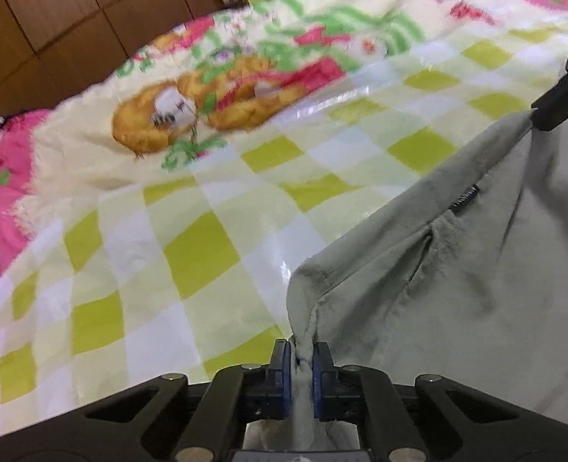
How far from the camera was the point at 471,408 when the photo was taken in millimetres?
74

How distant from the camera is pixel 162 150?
1.616 ft

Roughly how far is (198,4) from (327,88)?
1.761m

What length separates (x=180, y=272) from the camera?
10.90 inches

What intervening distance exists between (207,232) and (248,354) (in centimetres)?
10.9

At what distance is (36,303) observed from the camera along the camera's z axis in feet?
1.031

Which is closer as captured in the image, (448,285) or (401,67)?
(448,285)

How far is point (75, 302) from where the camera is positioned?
0.297 metres

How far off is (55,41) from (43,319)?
1.870 meters

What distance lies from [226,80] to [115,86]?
36.6cm

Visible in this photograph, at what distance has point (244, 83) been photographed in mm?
483

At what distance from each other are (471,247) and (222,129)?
1.153 feet

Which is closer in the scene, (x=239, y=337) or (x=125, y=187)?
(x=239, y=337)

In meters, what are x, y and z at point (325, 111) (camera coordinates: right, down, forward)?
(0.047, -0.139, 0.403)

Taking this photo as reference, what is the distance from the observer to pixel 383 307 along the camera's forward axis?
0.172 metres

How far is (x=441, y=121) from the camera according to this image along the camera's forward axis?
0.327 m

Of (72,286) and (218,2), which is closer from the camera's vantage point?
(72,286)

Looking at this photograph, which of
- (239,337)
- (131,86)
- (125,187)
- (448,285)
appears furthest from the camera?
(131,86)

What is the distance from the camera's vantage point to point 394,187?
0.268 m

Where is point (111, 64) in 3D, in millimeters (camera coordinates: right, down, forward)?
(-945, -933, 1678)

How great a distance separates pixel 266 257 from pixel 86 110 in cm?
58.9

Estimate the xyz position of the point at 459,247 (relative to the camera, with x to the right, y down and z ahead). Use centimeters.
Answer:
(9.4, 0.7, 17.7)

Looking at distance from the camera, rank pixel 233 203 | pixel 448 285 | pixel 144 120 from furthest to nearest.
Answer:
1. pixel 144 120
2. pixel 233 203
3. pixel 448 285
